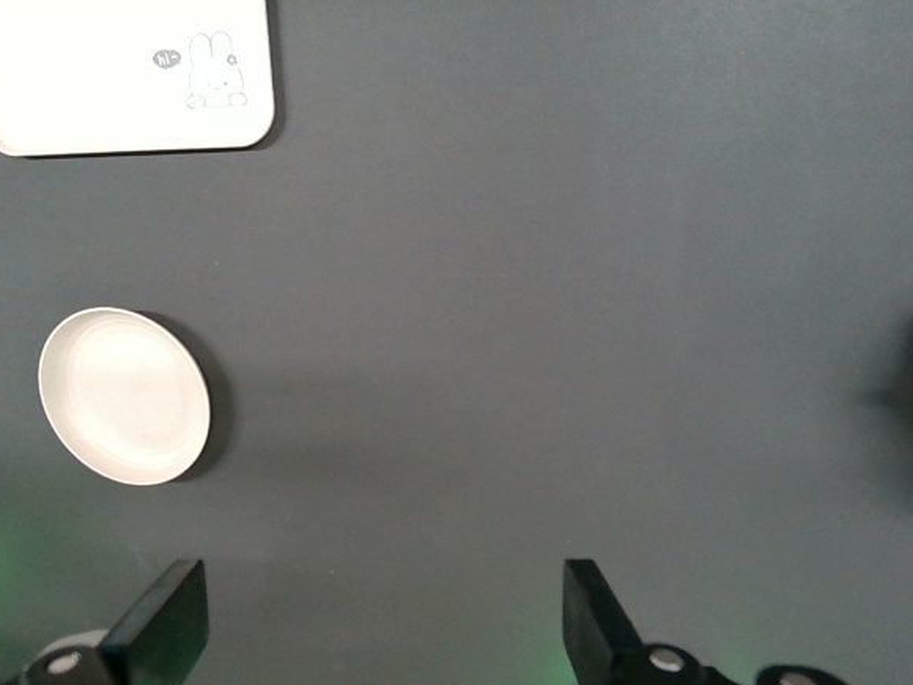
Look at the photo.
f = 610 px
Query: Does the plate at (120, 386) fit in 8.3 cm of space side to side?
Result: no
